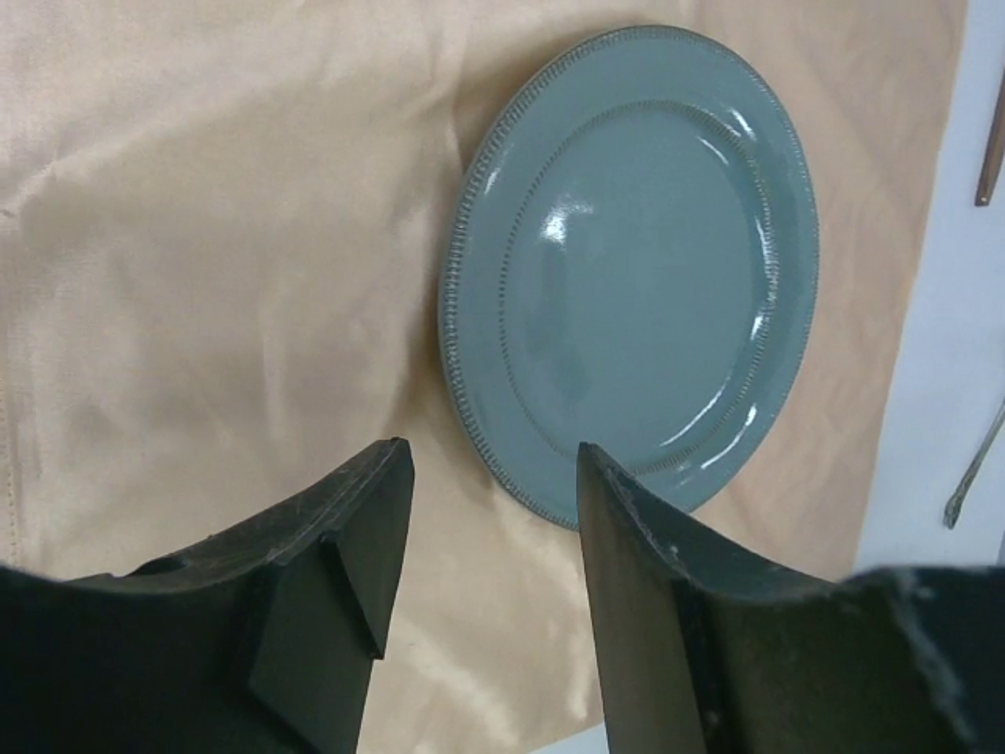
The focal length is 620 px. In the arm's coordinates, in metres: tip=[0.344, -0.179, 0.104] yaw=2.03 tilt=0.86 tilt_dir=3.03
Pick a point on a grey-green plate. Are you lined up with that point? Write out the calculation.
Grey-green plate: at (644, 267)
Where the gripper would land if lowered straight down: (366, 383)
Gap right in the picture: about 0.128 m
Gap up in the picture: about 0.040 m
Picture right, in the arm's axes = (cos(yaw), sin(yaw)) = (cos(2.03), sin(2.03)) = (-0.443, 0.896)
Picture up, in the arm's axes = (-sin(yaw), cos(yaw)) = (-0.896, -0.443)
Move = gap right * picture right + gap up * picture up = 0.128 * (-0.443, 0.896) + 0.040 * (-0.896, -0.443) = (-0.093, 0.097) m
Goal = tip + move = (0.344, -0.179) + (-0.093, 0.097) = (0.251, -0.082) m
Distance to move = sqrt((-0.093)^2 + 0.097^2) = 0.134 m
Lined up (within 0.02 m)? 0.134 >= 0.02, so no
